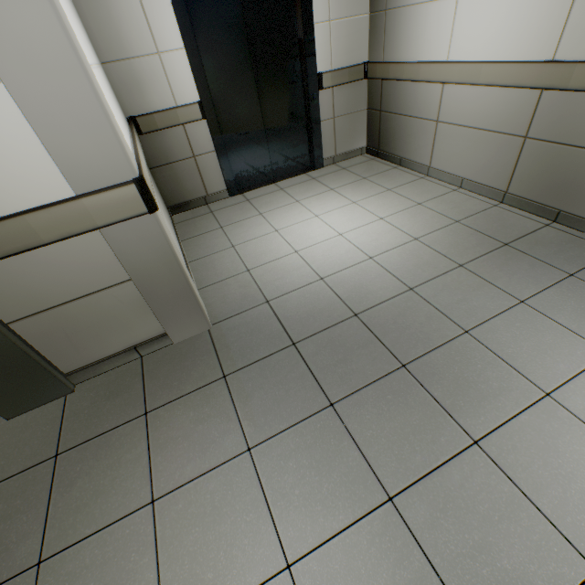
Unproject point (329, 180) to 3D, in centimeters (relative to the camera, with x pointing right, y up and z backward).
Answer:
(51, 154, -402)

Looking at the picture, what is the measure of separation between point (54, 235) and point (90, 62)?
4.01ft

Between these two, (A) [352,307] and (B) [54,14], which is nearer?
(B) [54,14]

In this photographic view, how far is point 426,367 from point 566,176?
7.01ft

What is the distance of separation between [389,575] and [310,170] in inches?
171

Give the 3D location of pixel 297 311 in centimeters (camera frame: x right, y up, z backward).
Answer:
(4, -14, -224)

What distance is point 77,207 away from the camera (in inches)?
55.8

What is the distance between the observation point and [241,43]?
3.28 metres

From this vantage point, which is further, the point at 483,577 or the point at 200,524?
the point at 200,524

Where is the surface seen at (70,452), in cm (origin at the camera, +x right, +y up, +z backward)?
(-126, -91, -166)

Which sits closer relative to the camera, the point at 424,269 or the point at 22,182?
the point at 22,182

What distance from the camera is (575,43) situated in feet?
6.80

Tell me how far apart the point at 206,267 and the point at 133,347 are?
1058 mm

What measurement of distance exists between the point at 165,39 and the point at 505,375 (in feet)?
13.4

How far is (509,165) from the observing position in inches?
109

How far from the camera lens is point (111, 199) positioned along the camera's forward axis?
1.46 metres

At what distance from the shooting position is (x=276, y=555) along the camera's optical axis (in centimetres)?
121

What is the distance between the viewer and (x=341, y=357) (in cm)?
187

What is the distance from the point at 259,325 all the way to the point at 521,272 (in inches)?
79.2

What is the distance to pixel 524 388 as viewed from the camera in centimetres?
156

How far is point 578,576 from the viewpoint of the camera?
3.44 ft

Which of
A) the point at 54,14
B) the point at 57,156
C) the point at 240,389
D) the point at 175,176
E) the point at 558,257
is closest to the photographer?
the point at 54,14

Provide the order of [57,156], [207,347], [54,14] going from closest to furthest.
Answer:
[54,14] → [57,156] → [207,347]
